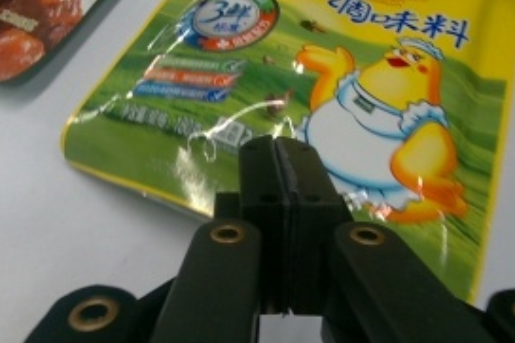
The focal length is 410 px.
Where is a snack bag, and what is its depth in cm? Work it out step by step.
Position in the image: (345, 52)
Opposite edges: (155, 17), (502, 129)
Apparent size = √((502 − 155)² + (129 − 17)²) = 365 px
True size ≈ 14.4 cm
Depth = focal length × true size / apparent size = 410 × 14.4 / 365 = 16.2 cm
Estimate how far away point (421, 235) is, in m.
0.126
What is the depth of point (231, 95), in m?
0.142
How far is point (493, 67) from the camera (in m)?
0.166
